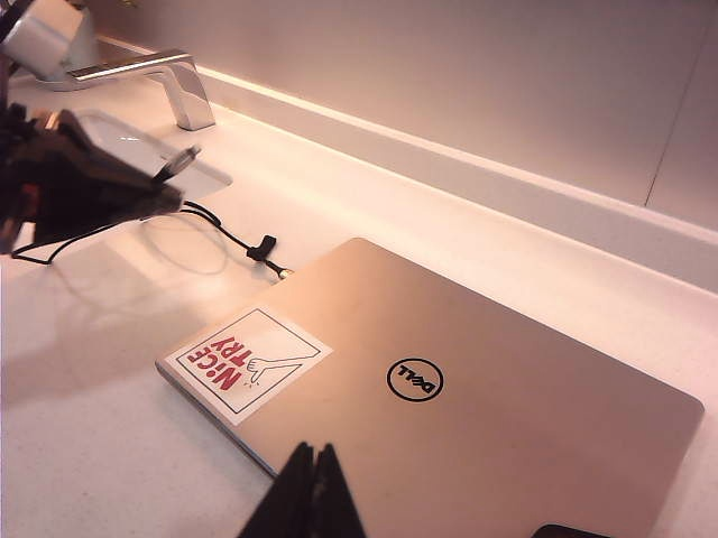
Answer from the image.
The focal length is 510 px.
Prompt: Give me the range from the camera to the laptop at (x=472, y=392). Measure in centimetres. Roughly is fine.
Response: 35 cm

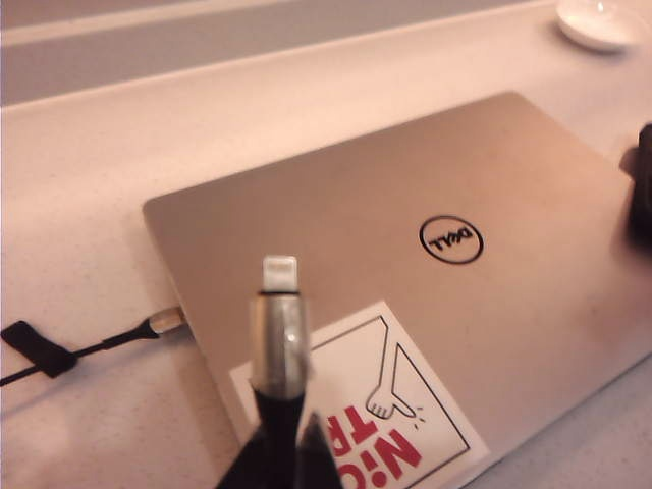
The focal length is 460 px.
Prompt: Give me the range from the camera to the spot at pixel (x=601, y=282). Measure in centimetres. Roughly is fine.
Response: 28 cm

